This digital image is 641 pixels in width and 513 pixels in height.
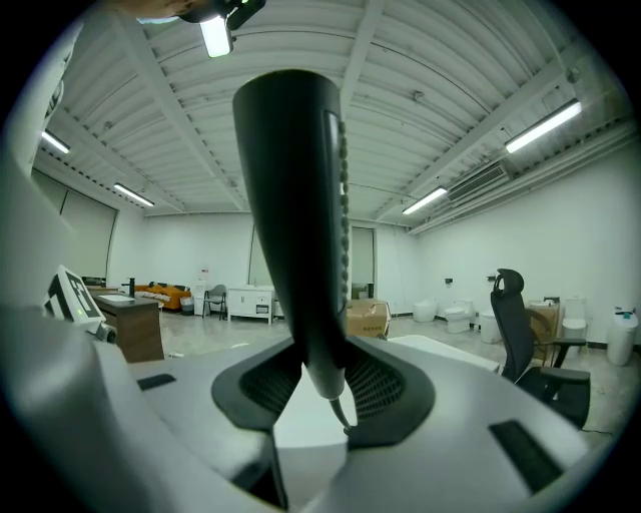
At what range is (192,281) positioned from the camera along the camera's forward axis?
319.1 centimetres

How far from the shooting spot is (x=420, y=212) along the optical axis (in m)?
3.591

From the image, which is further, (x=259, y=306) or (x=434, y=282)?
(x=434, y=282)

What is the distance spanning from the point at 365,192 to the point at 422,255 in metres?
2.710

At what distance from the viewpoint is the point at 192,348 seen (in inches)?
58.01

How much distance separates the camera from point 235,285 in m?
3.399

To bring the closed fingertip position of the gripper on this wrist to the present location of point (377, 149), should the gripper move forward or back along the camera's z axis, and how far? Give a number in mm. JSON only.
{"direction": "forward", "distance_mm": 1774}

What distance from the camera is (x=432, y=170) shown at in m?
1.969

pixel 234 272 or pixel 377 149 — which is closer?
pixel 377 149

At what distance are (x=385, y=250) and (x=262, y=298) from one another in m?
3.454

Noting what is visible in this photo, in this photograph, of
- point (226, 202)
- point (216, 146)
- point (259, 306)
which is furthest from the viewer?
point (226, 202)

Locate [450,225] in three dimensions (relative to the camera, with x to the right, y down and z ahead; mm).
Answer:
(3226, -834, 3078)

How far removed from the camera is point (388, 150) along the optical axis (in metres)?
1.868

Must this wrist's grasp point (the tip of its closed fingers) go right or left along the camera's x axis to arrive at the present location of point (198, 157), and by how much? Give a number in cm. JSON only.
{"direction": "left", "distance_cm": 184.9}

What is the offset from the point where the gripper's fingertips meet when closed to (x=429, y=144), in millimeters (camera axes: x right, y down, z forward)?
(1545, -1692, 1474)

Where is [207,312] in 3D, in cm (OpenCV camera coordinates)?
(-270.0, 125.8, 297.5)

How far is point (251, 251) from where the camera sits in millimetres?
3633

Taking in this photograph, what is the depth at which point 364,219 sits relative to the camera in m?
4.012

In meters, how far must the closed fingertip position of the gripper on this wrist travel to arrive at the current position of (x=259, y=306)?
3.354

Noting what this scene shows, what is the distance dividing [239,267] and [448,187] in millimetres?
4985

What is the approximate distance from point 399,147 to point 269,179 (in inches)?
103.02

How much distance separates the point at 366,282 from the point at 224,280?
3732mm

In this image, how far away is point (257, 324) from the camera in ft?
9.555

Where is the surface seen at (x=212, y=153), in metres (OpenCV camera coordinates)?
(-1.735, -1.679, 1.805)

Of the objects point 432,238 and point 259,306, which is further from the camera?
point 432,238

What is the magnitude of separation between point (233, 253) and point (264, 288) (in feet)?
4.170

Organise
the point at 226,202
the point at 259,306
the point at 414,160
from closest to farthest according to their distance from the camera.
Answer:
the point at 414,160 → the point at 259,306 → the point at 226,202
